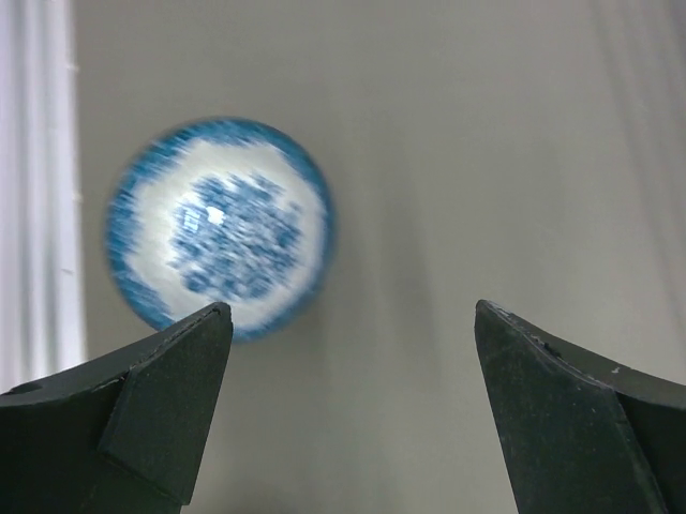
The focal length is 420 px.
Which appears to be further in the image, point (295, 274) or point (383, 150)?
point (383, 150)

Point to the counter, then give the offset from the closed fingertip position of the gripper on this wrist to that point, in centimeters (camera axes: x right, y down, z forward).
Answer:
(482, 161), offset (8.7, -8.3, 12.5)

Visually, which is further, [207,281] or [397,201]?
[397,201]

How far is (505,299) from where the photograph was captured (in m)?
0.261

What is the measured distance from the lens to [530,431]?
10.2 cm

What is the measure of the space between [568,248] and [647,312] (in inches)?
2.43

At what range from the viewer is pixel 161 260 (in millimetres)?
231

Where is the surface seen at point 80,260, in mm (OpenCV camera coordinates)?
(-174, 2, 270)

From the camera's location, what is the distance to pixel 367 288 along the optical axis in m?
0.263

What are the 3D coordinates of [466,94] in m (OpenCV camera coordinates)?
(0.080, -0.110, 0.281)

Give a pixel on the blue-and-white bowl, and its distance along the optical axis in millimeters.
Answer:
(220, 227), 252 millimeters

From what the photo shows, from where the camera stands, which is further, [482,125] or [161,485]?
[482,125]

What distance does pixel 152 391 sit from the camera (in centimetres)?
9.2

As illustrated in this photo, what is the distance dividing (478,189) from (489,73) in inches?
3.26

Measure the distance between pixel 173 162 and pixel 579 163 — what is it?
0.827ft

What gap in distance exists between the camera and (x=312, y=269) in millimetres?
238

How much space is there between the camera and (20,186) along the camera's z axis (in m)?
0.284

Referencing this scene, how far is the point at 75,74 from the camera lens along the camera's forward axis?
0.290m

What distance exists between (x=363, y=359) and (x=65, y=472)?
200 mm
